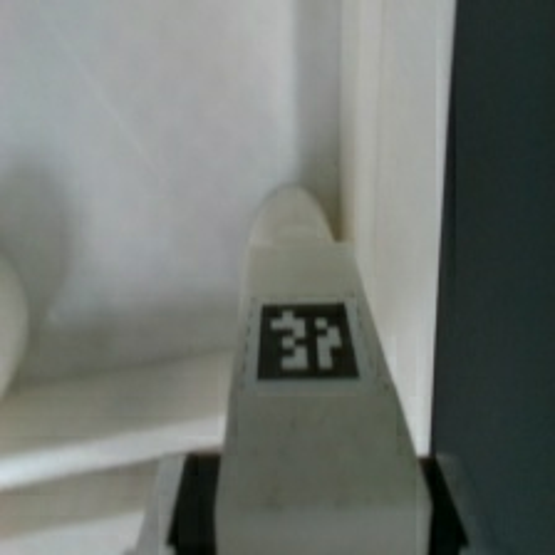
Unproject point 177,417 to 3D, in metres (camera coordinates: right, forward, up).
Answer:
(-0.037, 0.141, -0.029)

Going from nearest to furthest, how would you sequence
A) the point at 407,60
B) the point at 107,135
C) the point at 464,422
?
the point at 407,60 → the point at 107,135 → the point at 464,422

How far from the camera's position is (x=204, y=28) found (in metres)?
0.131

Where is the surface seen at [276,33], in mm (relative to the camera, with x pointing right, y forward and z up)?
(-2, 133, 46)

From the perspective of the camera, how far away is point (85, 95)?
0.437ft

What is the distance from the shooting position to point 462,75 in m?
0.144

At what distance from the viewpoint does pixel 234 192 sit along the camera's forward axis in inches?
5.66

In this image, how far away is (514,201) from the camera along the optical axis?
0.511ft

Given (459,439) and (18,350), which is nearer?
(18,350)

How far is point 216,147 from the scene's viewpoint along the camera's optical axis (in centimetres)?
14.0

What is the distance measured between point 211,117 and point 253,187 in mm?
20

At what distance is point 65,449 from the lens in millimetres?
139

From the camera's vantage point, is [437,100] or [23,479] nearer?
[437,100]

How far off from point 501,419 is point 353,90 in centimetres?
11.8

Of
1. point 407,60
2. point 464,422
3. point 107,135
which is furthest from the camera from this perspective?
point 464,422

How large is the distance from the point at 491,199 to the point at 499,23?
0.037 meters

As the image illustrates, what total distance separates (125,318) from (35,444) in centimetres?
3.9

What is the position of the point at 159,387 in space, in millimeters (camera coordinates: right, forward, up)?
(-46, 149, -24)

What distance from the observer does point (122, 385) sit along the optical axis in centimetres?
15.1

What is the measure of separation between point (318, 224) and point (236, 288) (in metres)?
0.037

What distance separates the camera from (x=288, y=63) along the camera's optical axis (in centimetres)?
13.6

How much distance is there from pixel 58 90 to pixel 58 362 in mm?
59
